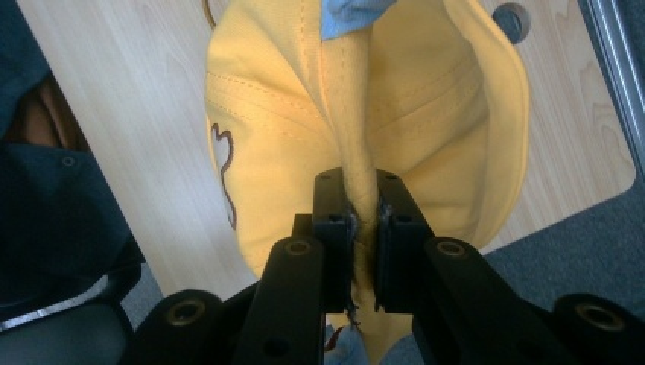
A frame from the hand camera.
Along the viewing direction, how far away is the spot at (300, 285) (centimetres)? Return JSON.
=> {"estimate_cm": 6.4}
how about the spot at (276, 248), is it farther than 4 cm from the camera
Return JSON.
=> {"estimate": true}
Who's closer to the camera, the spot at (215, 276) or the spot at (644, 131)? Return JSON.
=> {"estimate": "spot at (215, 276)"}
Which lies at a shorter distance from the camera: the spot at (270, 85) or the spot at (114, 146)? Return JSON.
=> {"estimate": "spot at (270, 85)"}
depth of the spot at (137, 183)
Give it in centimetres. Return JSON.
=> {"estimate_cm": 38.6}
Find the distance between the spot at (300, 285) and the spot at (270, 85). Give it in centimetres. Return JSON.
=> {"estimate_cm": 9.2}
